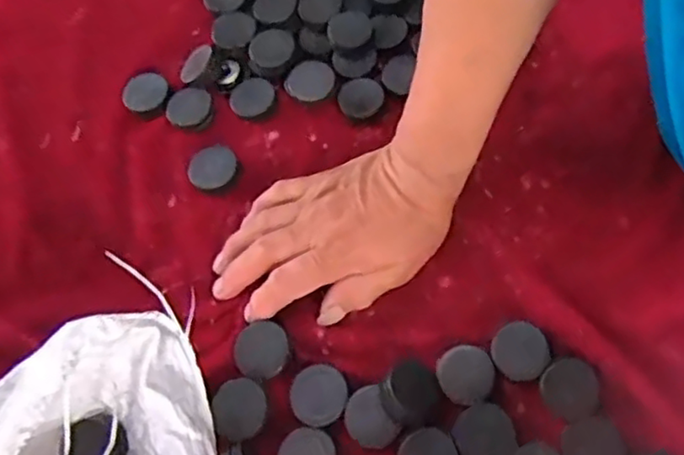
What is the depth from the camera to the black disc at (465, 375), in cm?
39.0
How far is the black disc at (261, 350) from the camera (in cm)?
38.5
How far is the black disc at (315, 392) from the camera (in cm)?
37.5
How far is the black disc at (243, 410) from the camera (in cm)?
37.3
